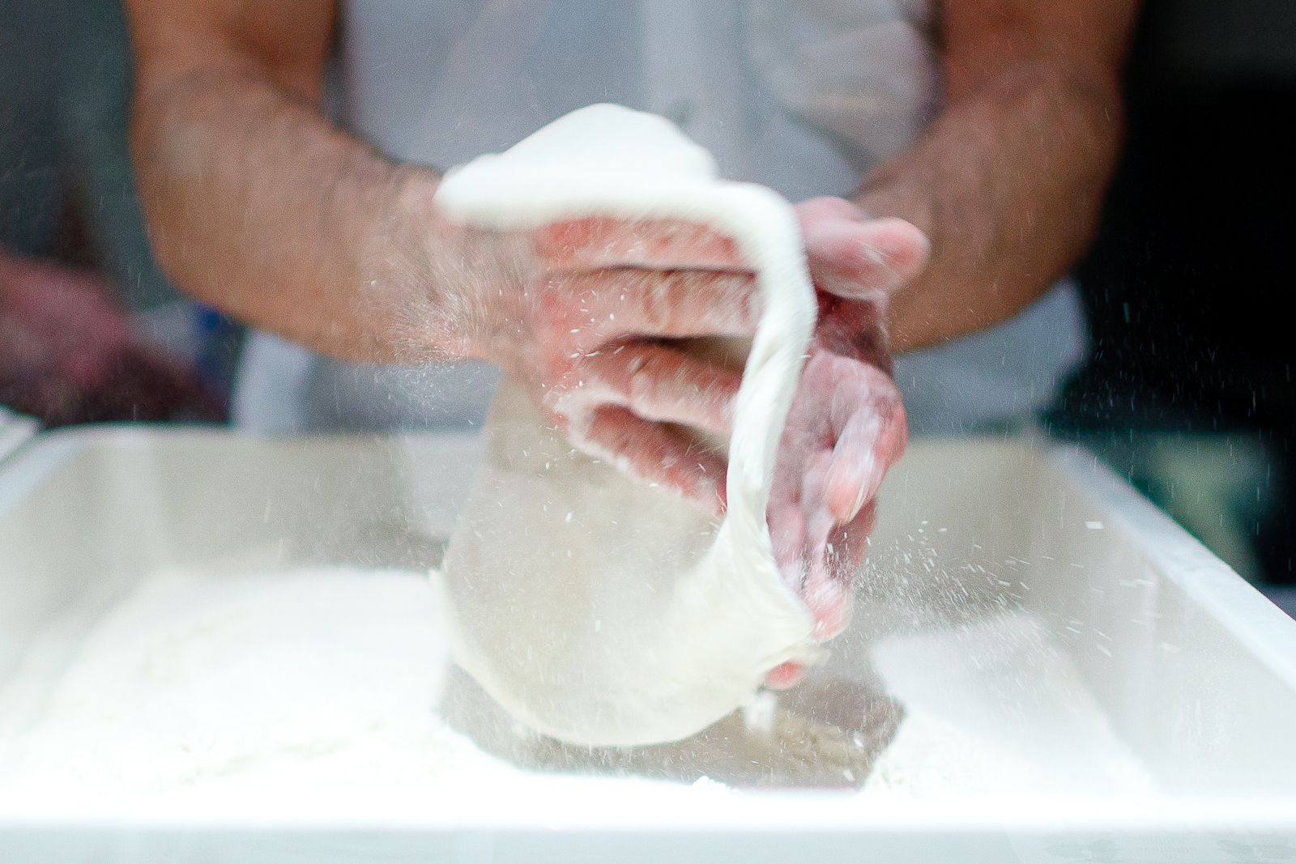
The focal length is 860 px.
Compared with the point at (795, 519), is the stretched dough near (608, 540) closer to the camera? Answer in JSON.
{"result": false}
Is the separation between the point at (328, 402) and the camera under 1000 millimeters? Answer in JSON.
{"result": true}
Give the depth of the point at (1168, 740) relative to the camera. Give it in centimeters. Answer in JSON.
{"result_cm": 39.2}
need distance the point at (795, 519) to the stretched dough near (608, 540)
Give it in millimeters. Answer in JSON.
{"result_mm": 97}
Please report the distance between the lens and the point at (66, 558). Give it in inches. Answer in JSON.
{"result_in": 19.1}
